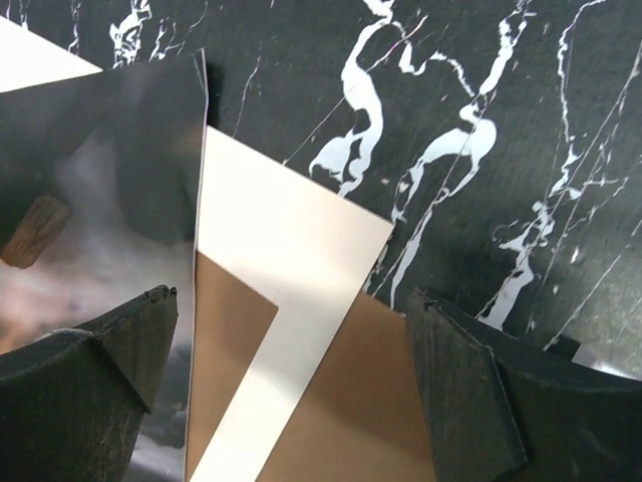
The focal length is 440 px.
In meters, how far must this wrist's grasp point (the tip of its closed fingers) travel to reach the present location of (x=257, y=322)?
0.036

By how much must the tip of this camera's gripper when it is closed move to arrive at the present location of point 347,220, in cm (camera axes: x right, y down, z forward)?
(2.2, -2.7, 1.8)

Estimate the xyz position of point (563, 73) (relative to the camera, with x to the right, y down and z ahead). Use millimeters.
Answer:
(79, -54, 142)

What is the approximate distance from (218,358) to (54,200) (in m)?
0.134

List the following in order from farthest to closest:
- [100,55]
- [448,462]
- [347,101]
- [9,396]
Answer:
1. [100,55]
2. [347,101]
3. [448,462]
4. [9,396]

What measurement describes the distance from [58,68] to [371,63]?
185mm

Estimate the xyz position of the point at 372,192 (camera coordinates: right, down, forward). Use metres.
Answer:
(0.019, -0.018, 0.165)

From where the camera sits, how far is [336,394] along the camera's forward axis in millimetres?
164

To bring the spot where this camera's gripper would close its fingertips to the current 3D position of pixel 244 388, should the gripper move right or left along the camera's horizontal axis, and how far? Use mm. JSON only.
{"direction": "left", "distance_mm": 20}

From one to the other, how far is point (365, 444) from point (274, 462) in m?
0.040

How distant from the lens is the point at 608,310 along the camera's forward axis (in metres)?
0.133

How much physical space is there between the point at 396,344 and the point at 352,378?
0.021m

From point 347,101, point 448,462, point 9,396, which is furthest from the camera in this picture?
point 347,101

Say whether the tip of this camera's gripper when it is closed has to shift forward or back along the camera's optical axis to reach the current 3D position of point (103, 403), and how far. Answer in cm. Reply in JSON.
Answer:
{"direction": "back", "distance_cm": 5.4}

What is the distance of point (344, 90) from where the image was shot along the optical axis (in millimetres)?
172

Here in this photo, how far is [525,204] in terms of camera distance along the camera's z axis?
5.67 inches

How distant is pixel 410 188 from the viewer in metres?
0.159

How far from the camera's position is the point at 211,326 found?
18.7 cm

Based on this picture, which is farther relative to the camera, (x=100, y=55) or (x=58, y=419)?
(x=100, y=55)

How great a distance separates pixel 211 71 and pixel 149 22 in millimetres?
51

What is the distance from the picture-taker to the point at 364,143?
0.548ft

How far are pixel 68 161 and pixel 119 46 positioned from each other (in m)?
0.067

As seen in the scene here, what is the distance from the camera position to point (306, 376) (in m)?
0.169

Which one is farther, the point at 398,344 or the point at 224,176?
the point at 224,176

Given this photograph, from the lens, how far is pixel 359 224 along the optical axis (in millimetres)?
165

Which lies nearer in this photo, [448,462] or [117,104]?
[448,462]

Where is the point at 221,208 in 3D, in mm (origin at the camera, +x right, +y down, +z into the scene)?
(-44, -14, 190)
